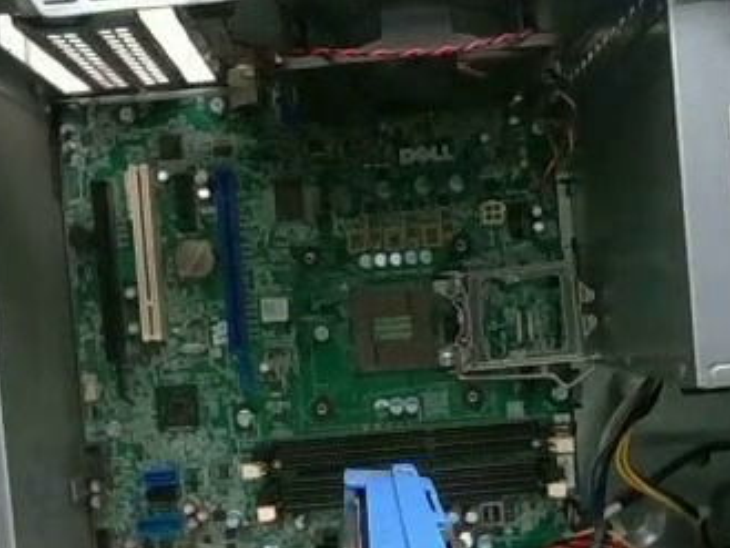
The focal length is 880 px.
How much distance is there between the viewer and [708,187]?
0.296 metres

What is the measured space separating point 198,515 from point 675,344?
0.237 metres

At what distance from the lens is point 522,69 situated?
0.372 m

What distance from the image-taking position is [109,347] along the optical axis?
0.423 metres

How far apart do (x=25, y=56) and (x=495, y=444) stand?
27.6cm

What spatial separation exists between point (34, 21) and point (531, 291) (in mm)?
252

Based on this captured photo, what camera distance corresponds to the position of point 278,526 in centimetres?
42.5

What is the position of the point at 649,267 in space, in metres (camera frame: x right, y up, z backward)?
(0.107, 0.002, -0.332)

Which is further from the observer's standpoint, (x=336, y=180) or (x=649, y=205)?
(x=336, y=180)

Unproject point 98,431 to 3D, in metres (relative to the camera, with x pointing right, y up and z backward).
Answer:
(-0.132, -0.078, -0.427)

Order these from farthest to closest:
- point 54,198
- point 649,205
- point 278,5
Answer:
point 54,198, point 649,205, point 278,5

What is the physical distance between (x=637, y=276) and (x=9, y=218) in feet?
0.835

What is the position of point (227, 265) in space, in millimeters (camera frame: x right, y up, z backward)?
(-66, 4, -423)

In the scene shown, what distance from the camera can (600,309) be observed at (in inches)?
15.86

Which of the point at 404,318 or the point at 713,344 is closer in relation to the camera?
the point at 713,344

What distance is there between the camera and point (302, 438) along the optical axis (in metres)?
0.426

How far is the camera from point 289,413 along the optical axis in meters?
0.429

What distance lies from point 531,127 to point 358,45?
150mm

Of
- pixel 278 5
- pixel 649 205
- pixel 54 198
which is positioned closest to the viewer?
pixel 278 5

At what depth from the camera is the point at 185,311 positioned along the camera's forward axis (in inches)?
16.92

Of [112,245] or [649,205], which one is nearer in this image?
[649,205]

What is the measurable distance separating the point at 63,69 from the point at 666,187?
0.847 feet

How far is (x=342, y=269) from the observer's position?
43.2 centimetres
